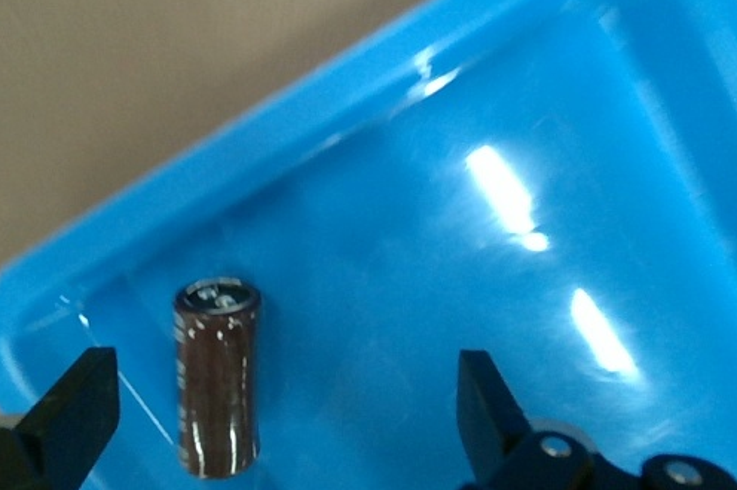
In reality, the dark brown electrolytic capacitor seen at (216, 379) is 1.0 in wide.
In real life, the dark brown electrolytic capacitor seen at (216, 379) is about 2.6 in long.
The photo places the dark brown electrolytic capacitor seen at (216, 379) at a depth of 7.2 in.
